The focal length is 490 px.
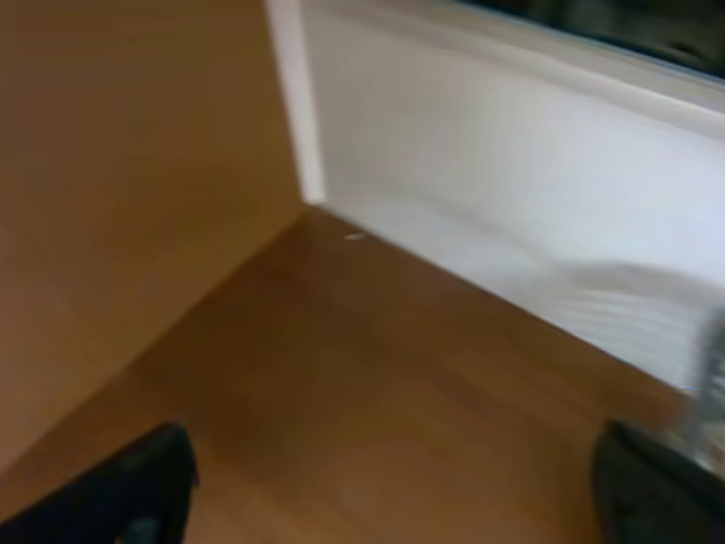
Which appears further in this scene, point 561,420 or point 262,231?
point 262,231

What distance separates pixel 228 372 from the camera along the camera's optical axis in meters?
0.698

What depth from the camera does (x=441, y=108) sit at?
60.0cm

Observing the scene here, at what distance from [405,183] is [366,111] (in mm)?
118

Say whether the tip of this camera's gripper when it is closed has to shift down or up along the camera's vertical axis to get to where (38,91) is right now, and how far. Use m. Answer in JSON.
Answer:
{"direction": "up", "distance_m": 0.195}

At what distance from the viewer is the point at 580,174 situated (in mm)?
533

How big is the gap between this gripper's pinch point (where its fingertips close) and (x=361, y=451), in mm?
557

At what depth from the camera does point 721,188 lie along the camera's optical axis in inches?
17.41

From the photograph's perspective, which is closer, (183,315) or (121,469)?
(121,469)

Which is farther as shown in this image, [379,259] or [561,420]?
[379,259]

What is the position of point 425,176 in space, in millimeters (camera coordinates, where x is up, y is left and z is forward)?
(137, -91, 695)

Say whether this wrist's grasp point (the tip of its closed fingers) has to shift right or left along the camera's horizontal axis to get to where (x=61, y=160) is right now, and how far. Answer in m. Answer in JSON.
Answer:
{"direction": "left", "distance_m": 0.300}

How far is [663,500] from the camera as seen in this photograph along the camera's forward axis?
0.224 feet

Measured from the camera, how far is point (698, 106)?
0.417 meters

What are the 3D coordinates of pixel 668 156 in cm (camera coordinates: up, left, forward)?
(11.4, -30.2, 45.7)

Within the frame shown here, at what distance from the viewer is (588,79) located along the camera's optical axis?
0.463 meters

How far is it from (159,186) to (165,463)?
0.584 m

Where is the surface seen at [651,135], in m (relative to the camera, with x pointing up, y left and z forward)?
(0.134, -0.284, 0.455)

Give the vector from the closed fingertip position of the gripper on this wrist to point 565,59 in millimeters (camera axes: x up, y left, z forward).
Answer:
(244, -193, 372)

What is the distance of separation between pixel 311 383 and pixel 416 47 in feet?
1.474

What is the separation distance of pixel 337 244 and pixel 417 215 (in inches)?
6.24

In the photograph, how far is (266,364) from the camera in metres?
0.702

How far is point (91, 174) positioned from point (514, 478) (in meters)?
0.590

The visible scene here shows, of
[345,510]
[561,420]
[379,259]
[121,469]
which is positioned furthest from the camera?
[379,259]

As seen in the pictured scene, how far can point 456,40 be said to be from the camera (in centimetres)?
52.8

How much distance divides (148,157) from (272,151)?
8.14 inches

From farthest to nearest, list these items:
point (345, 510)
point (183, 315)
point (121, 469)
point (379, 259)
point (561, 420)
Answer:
point (379, 259) > point (183, 315) > point (561, 420) > point (345, 510) > point (121, 469)
